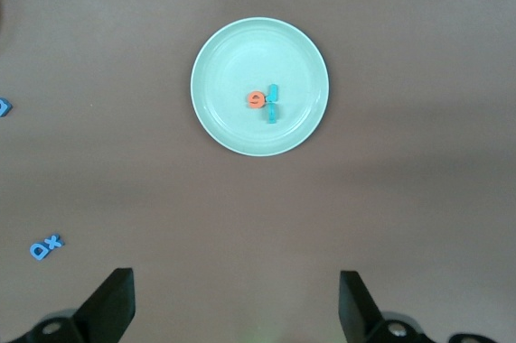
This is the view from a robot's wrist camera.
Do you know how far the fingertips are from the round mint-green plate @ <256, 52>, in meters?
0.398 meters.

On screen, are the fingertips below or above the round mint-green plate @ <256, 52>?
Below.

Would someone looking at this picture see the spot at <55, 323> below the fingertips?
Yes.

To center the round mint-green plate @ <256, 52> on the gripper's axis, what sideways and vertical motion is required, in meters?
Right: 0.004 meters, up: 0.161 meters.

